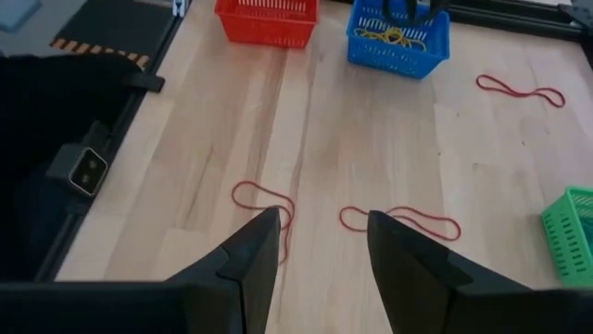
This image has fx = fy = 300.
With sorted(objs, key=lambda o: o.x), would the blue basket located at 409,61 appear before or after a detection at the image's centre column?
After.
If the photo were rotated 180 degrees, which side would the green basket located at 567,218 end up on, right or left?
Left.
